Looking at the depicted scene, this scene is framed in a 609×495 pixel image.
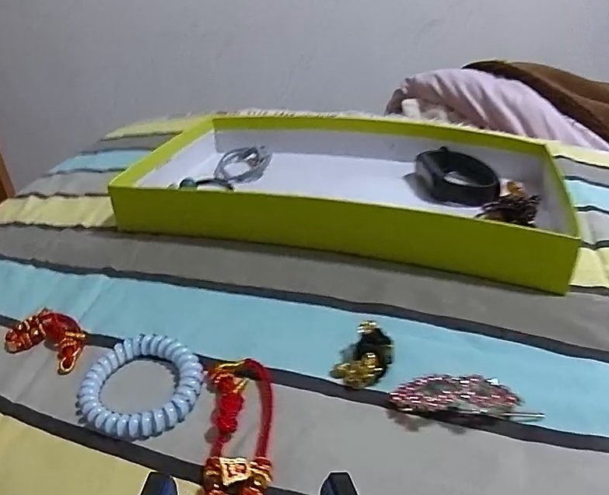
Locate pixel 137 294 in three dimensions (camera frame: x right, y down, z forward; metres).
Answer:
(-0.089, 0.023, 0.244)

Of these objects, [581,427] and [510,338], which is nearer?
[581,427]

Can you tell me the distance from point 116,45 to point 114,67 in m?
0.065

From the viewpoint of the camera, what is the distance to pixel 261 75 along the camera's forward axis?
1321 mm

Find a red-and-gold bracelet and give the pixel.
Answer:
[237, 468]

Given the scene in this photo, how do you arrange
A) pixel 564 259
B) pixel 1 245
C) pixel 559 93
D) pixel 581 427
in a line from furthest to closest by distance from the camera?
pixel 559 93, pixel 1 245, pixel 564 259, pixel 581 427

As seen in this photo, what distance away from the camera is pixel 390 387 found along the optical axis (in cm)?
18.1

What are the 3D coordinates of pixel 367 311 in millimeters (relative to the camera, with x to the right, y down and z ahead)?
(29, 29, 220)

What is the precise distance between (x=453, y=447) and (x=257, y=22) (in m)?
1.311

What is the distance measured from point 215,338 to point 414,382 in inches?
3.56

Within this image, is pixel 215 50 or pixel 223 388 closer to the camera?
pixel 223 388

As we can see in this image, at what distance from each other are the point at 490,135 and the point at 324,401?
0.263 m

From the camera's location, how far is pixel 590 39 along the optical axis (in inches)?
56.68

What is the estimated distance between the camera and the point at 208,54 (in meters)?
1.258

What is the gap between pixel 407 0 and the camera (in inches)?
50.62

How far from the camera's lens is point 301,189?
33.5cm

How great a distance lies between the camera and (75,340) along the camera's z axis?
208mm

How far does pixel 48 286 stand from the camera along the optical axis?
0.261 metres
